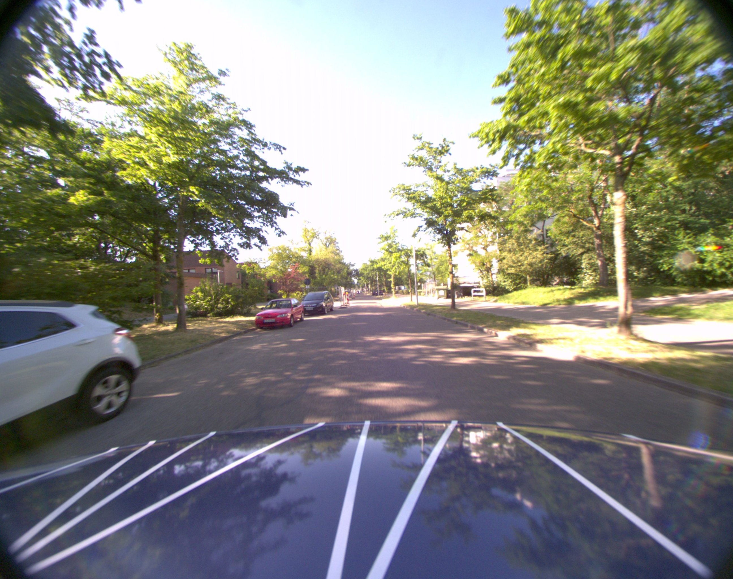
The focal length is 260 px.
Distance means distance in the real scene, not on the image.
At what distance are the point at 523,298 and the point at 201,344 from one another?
1902 centimetres

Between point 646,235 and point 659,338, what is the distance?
13.6 metres

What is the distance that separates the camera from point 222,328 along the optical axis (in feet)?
38.2

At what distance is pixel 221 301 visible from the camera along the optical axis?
667 inches

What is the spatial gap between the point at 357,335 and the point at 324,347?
2047 mm

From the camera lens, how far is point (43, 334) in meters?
2.99

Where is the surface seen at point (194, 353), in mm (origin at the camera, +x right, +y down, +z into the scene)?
(-5326, 1879, 7897)

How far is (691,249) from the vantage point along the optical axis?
12798 millimetres

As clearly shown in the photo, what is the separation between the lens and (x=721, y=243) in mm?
12339

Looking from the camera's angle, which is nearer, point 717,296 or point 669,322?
point 669,322

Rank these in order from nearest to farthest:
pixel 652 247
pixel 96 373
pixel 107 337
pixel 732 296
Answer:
pixel 96 373 < pixel 107 337 < pixel 732 296 < pixel 652 247

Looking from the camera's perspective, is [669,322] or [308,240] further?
[308,240]

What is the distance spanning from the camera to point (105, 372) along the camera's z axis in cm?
344

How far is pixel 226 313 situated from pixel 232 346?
10332mm

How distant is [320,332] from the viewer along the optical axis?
10791mm

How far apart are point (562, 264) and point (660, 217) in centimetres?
1268

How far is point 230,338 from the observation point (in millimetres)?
10046

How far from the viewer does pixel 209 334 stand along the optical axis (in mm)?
10493

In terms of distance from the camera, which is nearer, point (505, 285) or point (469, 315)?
point (469, 315)

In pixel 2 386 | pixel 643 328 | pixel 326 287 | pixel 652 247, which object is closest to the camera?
pixel 2 386

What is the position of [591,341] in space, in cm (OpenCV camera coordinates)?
(570, 125, 656)

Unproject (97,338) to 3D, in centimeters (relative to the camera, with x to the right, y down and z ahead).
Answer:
(-375, 64, 357)

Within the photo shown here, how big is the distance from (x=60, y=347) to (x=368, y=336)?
7.38 metres
